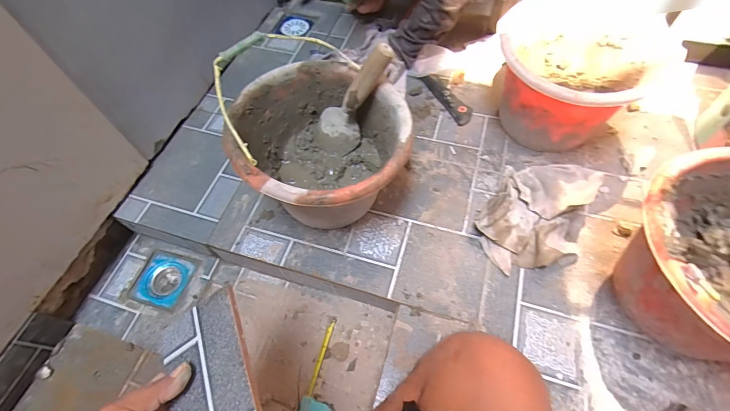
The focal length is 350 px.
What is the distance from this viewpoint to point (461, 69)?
90.7 cm

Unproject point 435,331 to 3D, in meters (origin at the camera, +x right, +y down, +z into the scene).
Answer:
(0.112, 0.199, 0.560)

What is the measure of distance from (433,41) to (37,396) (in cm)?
106.0

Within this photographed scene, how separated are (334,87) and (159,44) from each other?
43.2 cm

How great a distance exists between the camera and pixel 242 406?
1.050ft

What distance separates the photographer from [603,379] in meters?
0.514

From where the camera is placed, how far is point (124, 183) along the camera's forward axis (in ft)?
2.333

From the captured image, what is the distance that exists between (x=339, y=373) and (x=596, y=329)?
417 mm

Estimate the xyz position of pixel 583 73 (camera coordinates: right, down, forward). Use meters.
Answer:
(0.465, -0.282, 0.762)

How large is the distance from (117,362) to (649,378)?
874mm

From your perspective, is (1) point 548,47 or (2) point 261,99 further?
(1) point 548,47

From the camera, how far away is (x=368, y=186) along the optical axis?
482 mm

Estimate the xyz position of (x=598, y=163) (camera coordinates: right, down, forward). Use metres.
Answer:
(0.463, -0.082, 0.710)

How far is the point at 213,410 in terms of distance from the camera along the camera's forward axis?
329 millimetres

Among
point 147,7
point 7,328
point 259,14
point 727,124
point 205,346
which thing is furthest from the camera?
point 259,14

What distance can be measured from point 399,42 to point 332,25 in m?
0.301

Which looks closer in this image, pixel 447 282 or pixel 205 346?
pixel 205 346

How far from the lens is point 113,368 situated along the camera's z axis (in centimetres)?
64.3

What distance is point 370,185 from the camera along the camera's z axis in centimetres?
48.3

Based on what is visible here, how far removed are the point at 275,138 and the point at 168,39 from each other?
0.382 meters

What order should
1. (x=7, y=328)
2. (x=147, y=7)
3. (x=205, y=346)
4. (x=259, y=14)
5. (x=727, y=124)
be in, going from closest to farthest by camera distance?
(x=205, y=346), (x=7, y=328), (x=727, y=124), (x=147, y=7), (x=259, y=14)

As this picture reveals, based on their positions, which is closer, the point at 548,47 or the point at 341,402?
the point at 341,402

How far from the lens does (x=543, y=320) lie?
0.562 meters
